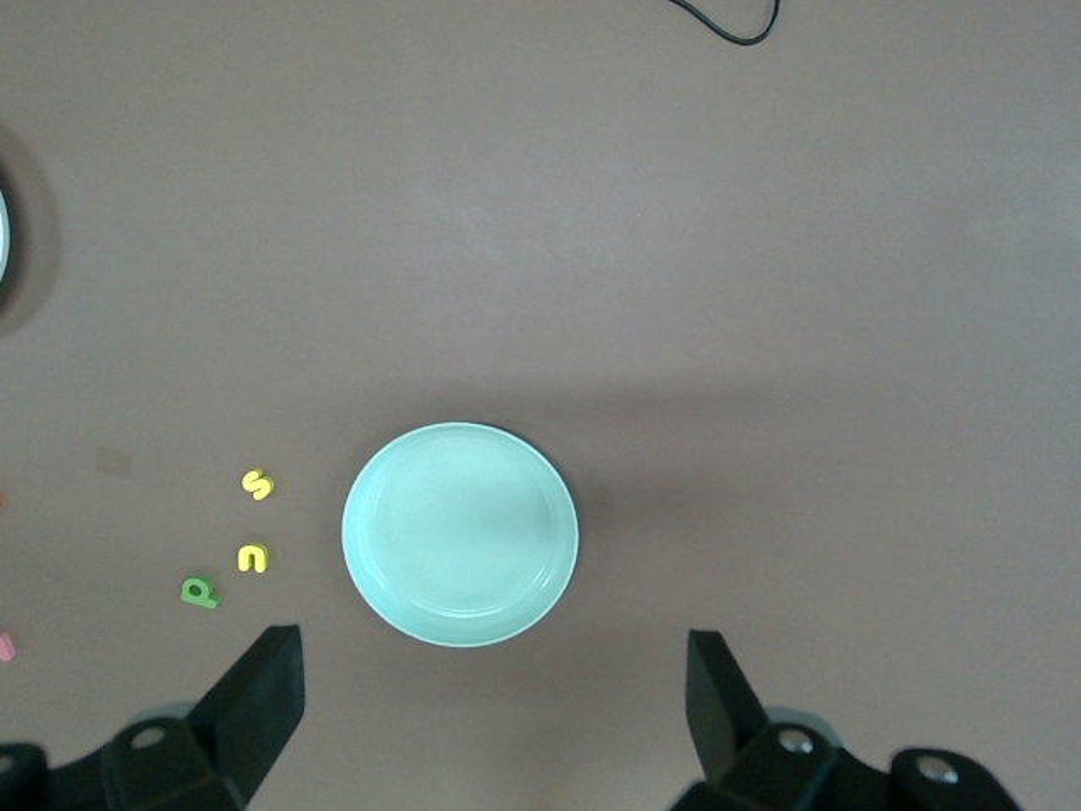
Can you estimate how wide the blue plate actually is? I need it in cm. 19.7
